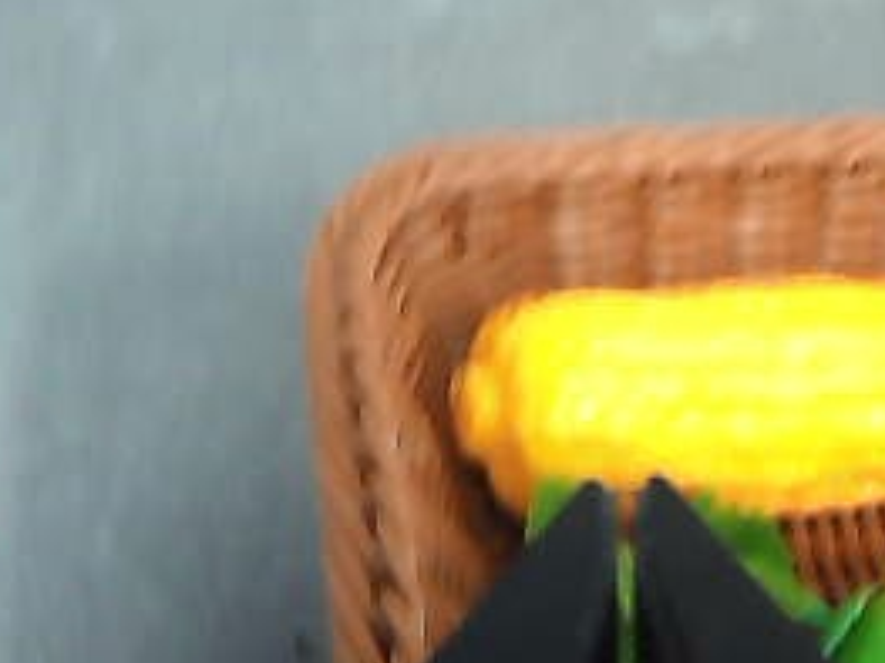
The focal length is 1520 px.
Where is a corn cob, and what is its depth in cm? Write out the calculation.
Position in the image: (809, 388)
Edges: (779, 281), (779, 509)
Apparent size = 509 - 281 = 228 px
Real size ≈ 4.4 cm
Distance from the camera = focal length * real size / apparent size = 1520 * 4.4 / 228 = 29.3 cm
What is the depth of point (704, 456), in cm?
28.1
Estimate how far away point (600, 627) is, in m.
0.100
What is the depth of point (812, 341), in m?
0.293
